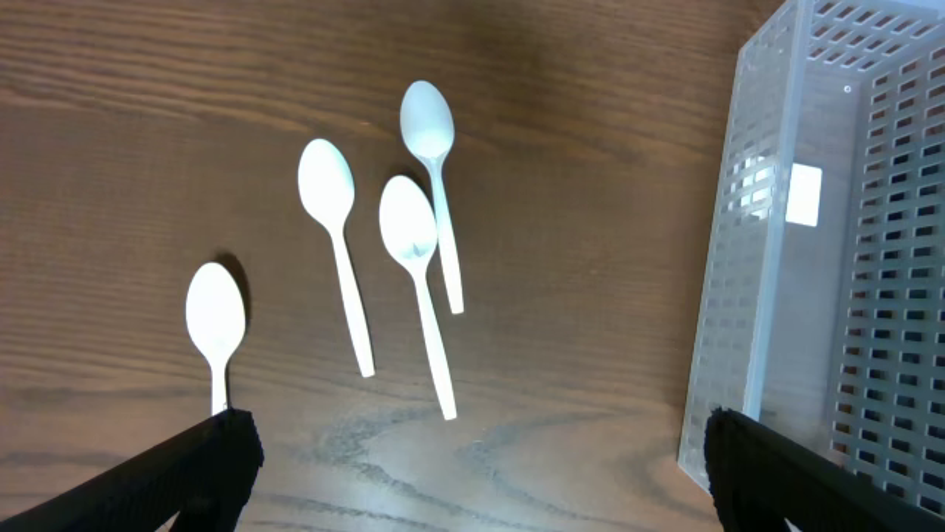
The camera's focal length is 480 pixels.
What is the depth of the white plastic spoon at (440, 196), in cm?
34.3
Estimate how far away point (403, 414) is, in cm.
32.7
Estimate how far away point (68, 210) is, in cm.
32.3
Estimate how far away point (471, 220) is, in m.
0.341
